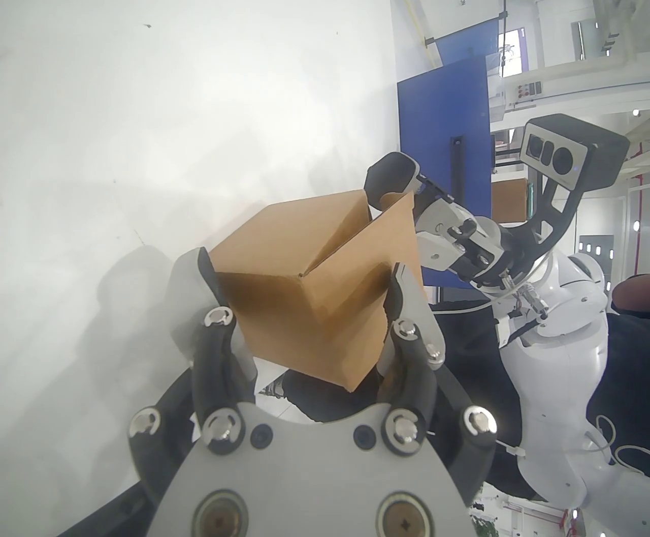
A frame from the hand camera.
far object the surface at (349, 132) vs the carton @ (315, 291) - The surface at (349, 132)
